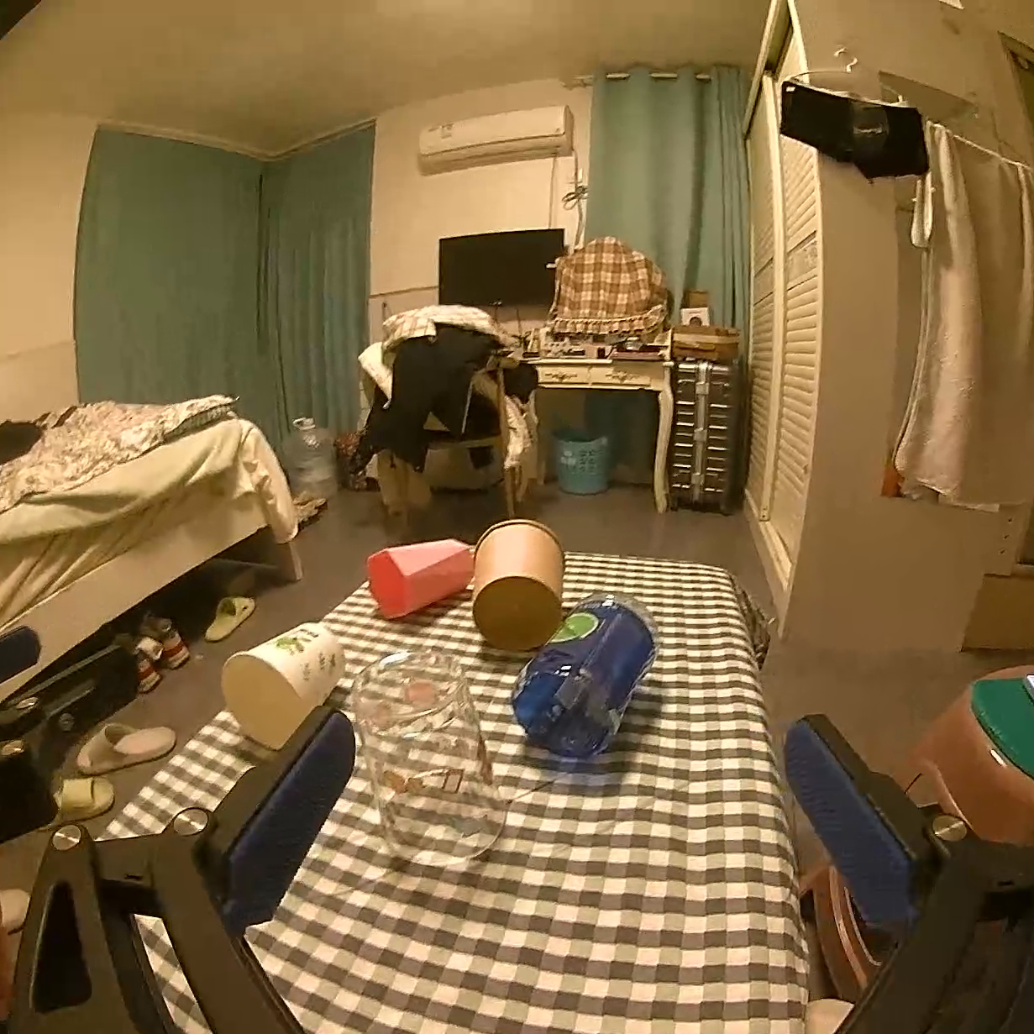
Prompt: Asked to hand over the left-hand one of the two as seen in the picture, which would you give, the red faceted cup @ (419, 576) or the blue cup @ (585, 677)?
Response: The red faceted cup

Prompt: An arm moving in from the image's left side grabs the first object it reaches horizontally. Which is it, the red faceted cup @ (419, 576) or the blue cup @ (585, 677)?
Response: The red faceted cup

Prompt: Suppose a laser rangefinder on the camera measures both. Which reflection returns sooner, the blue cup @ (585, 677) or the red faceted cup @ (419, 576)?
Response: The blue cup

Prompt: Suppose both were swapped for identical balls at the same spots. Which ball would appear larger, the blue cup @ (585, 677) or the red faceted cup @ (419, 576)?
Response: The blue cup

